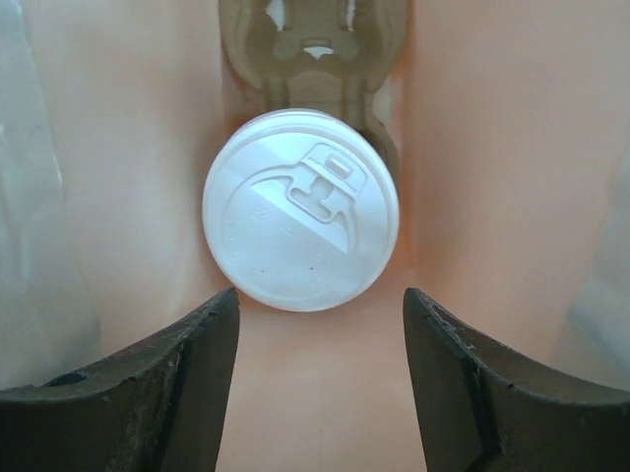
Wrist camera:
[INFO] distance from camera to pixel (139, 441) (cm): 7.0
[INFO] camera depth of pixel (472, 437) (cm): 7.8
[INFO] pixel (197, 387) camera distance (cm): 9.9
